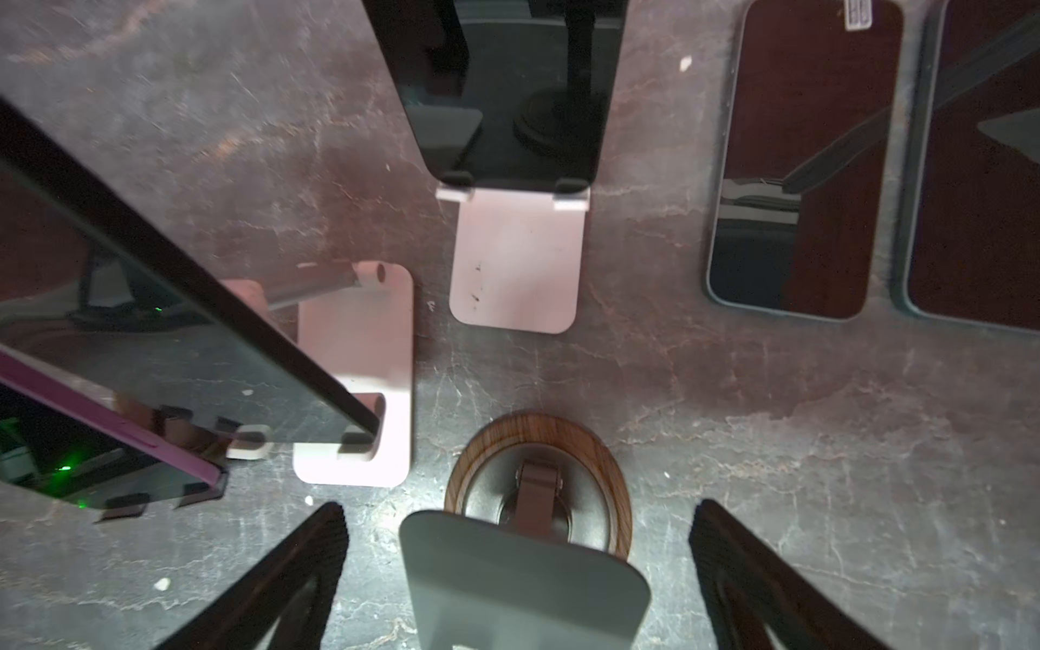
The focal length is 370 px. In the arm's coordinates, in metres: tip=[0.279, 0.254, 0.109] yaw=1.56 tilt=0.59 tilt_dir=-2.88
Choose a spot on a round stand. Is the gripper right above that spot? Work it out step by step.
Round stand: at (611, 467)
Spot straight below the gripper: (540, 442)
Offset right in the image ≈ 0.034 m
Offset up in the image ≈ -0.011 m
Image right, in the arm's axes = (cos(yaw), sin(yaw)) = (cos(1.56), sin(1.56)) = (0.011, 1.000)
Image up, in the arm's axes = (-sin(yaw), cos(yaw)) = (-1.000, 0.011)
Move = offset right · image right + offset up · image up = 0.034 · (0.011, 1.000) + (-0.011) · (-1.000, 0.011) = (0.011, 0.034) m
Target = tip + move = (0.279, 0.254) + (0.011, 0.034) = (0.290, 0.288) m
Distance to move = √(0.011² + 0.034²) = 0.036 m
Lined up (within 0.02 m)? 0.036 ≥ 0.02, so no
